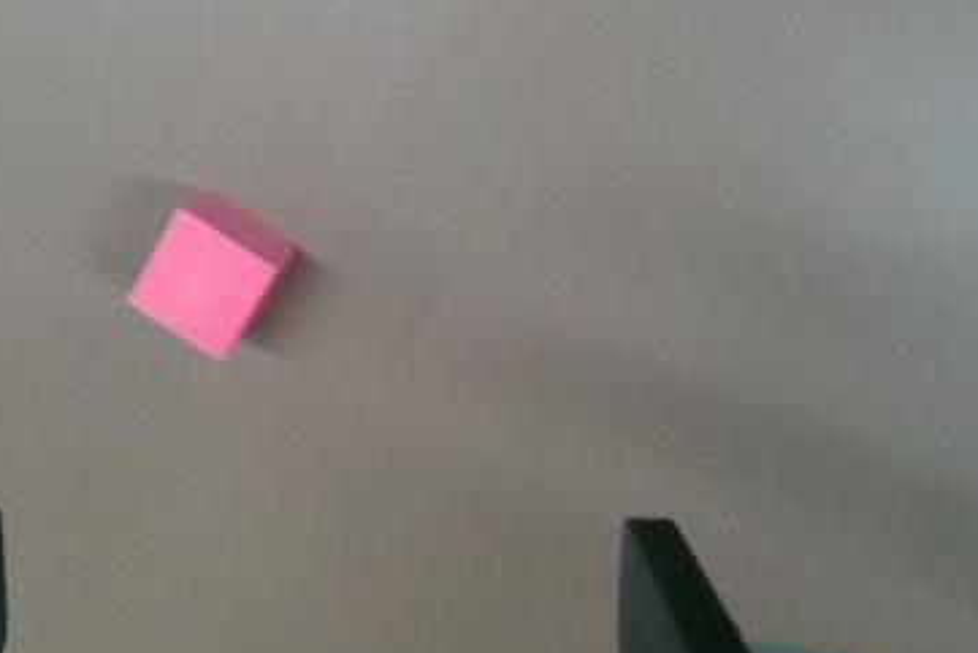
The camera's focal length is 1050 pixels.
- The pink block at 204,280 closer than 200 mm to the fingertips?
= No.
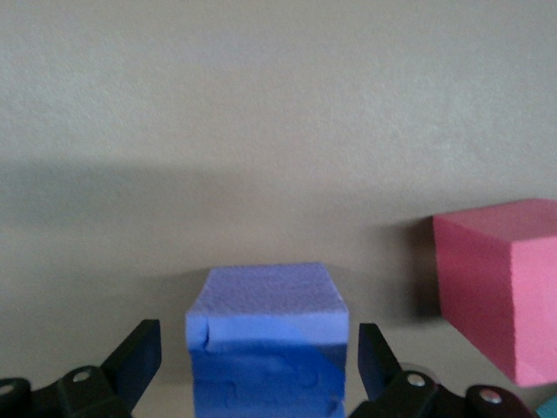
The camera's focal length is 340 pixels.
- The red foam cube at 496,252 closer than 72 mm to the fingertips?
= No.
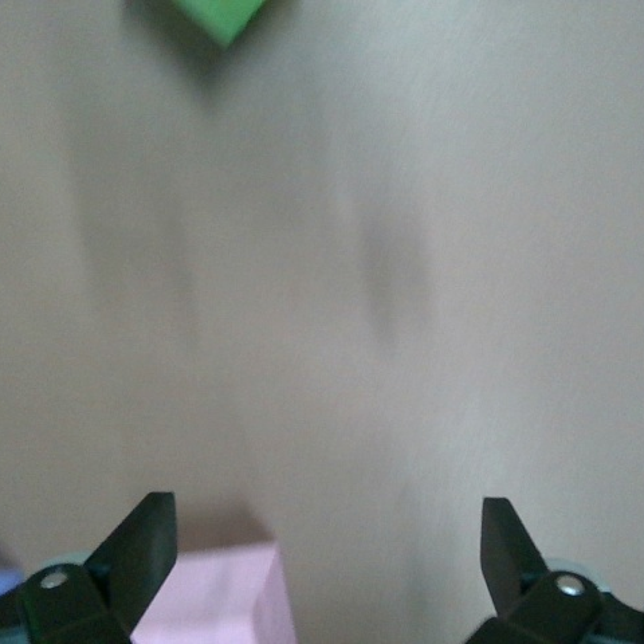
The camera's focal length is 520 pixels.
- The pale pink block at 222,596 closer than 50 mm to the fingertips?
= No.
